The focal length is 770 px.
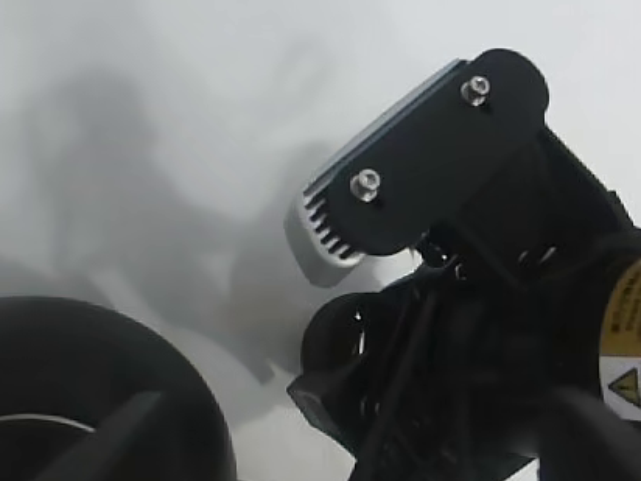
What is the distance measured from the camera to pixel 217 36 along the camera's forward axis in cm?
32.3

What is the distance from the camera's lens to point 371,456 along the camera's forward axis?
0.657ft

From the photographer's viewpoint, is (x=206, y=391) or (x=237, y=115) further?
(x=237, y=115)

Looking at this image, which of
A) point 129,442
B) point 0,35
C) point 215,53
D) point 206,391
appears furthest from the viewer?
point 215,53

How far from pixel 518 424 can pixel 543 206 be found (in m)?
0.054

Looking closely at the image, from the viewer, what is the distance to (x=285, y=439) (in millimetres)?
317

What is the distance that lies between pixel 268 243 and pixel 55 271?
0.272 ft

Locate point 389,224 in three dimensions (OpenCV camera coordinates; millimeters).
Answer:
(15, -3, 170)

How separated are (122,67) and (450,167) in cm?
18.1

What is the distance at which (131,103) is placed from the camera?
0.309 meters

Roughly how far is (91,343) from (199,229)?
0.091 meters

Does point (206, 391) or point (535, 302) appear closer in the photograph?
point (535, 302)

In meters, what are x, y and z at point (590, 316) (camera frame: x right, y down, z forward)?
(0.062, 0.017, 0.173)

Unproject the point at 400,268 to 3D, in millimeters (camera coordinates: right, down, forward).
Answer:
(36, 12, 340)

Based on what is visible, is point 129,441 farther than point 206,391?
No

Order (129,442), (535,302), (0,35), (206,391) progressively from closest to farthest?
(129,442), (535,302), (206,391), (0,35)

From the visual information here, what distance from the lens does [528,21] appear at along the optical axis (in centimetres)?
37.4

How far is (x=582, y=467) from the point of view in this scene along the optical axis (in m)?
0.100

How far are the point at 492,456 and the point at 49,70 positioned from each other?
0.218 meters

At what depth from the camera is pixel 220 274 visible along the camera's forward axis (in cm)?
31.4

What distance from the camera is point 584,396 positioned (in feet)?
0.372

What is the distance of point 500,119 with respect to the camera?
177 millimetres

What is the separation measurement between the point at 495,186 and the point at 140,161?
0.551 feet
